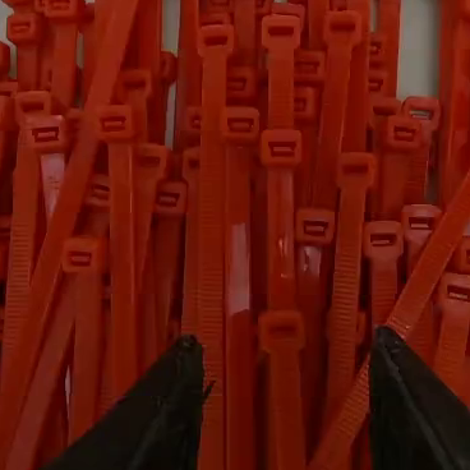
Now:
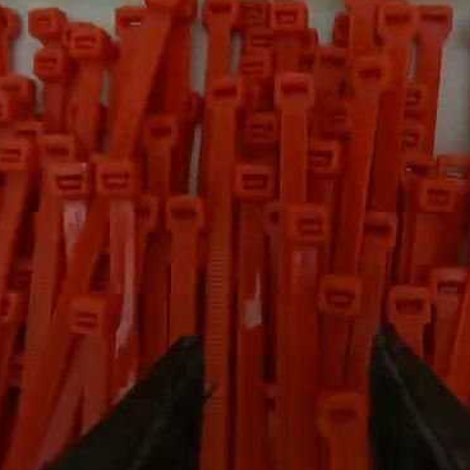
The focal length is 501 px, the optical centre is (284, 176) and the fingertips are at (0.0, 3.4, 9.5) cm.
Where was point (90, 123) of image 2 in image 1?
[64, 83]
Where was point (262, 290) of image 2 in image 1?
[248, 229]
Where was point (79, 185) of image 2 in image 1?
[57, 137]
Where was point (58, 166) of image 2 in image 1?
[35, 119]
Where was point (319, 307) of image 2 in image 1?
[296, 236]
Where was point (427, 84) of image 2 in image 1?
[387, 35]
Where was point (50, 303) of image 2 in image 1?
[31, 255]
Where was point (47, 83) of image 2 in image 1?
[21, 47]
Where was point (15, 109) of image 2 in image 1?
out of view
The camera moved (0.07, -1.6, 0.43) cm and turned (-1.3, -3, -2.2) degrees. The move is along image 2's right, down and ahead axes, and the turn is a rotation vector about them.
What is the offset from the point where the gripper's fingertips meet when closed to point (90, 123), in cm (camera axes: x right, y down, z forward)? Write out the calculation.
In image 1: (64, 83)
Lens distortion: small
Corrected for the turn = (64, 83) rotated by (1.3, 3, 2.2) degrees = (98, 66)
Disparity in y = 66 - 123 = -57 px
Pixels from centre = 66 - 176 = -110 px
Depth = (focal length * move down - pixels from centre * move ahead) / disparity = (501 * (-1.6) - (-110) * 0.43) / (-57) = (-801.6 - (-47.3)) / (-57) = -754.3 / (-57) = 13.2 cm
Right of the camera = (x - centre x) * depth / focal length = (90 - 284) * 13.2 / 501 = -5.1 cm
Down from the camera = (y - centre y) * depth / focal length = (123 - 176) * 13.2 / 501 = -1.4 cm
Offset = (right, down, depth) - fingertips = (-5.1, -1.4, 13.2) - (0.0, 3.4, 9.5) = (-5.1, -4.8, 3.7) cm
Between the fingers? no
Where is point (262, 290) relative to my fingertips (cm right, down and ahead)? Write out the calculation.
In image 1: (248, 229)
Lens distortion: small
Corrected for the turn = (248, 229) rotated by (1.3, 3, 2.2) degrees = (273, 217)
Disparity in y = 217 - 290 = -73 px
Pixels from centre = 217 - 176 = 41 px
Depth = (focal length * move down - pixels from centre * move ahead) / disparity = (501 * (-1.6) - 41 * 0.43) / (-73) = (-801.6 - 17.63) / (-73) = -819.23 / (-73) = 11.2 cm
Right of the camera = (x - centre x) * depth / focal length = (262 - 284) * 11.2 / 501 = -0.5 cm
Down from the camera = (y - centre y) * depth / focal length = (290 - 176) * 11.2 / 501 = 2.5 cm
Offset = (right, down, depth) - fingertips = (-0.5, 2.5, 11.2) - (0.0, 3.4, 9.5) = (-0.5, -0.9, 1.7) cm
Between the fingers? no
